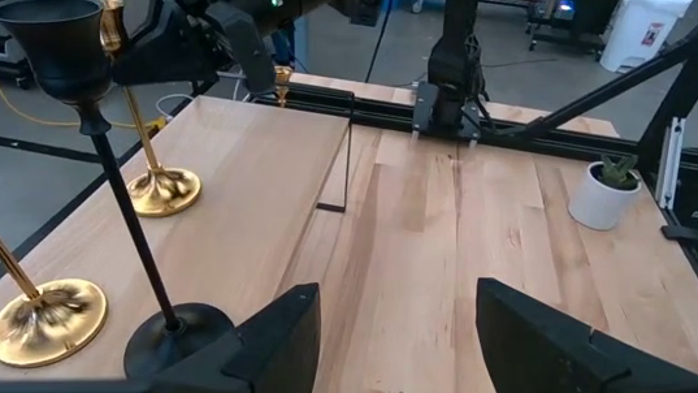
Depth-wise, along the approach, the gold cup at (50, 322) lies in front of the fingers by 13.4 cm.
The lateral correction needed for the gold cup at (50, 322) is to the left.
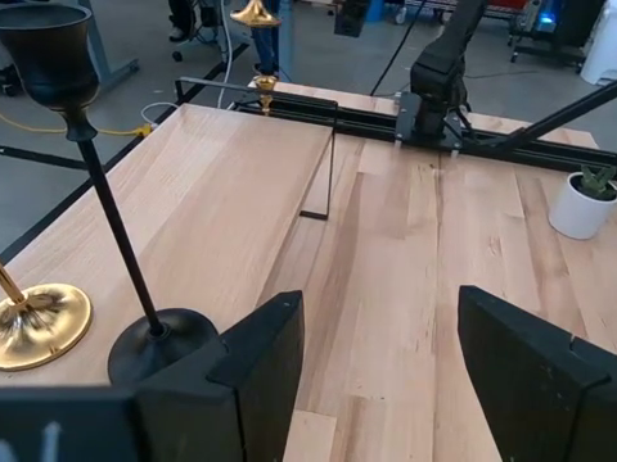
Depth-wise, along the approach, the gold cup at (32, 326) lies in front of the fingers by 13.4 cm.
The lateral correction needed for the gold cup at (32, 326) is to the left.
